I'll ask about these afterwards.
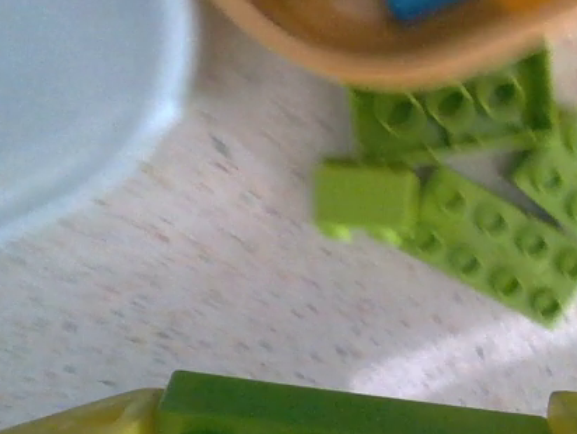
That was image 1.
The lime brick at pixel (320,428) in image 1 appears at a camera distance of 0.083 m.
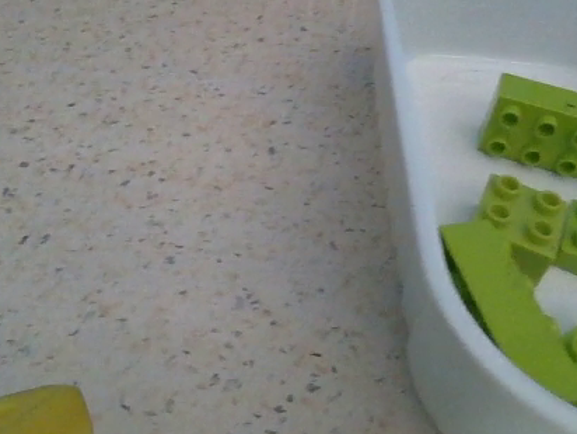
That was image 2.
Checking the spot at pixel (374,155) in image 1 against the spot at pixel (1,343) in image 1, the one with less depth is the spot at pixel (374,155) in image 1.
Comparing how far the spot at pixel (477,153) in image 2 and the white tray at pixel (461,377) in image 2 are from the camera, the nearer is the white tray at pixel (461,377) in image 2.
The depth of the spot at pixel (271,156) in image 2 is 0.239 m.
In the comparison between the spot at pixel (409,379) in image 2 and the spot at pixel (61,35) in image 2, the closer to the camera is the spot at pixel (409,379) in image 2.
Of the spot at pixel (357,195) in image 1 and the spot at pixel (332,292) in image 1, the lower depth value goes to the spot at pixel (357,195) in image 1.
